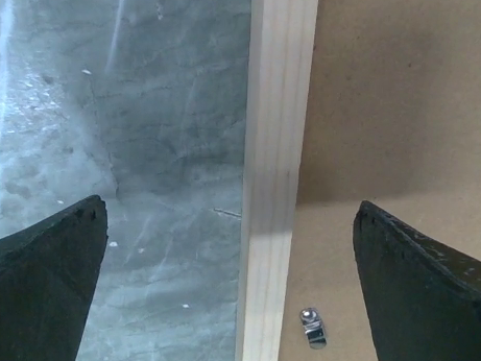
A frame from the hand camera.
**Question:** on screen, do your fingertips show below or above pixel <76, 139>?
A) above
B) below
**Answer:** B

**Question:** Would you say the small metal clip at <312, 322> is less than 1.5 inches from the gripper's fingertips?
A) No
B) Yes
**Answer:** A

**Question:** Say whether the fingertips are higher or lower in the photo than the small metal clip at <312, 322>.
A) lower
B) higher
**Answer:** B

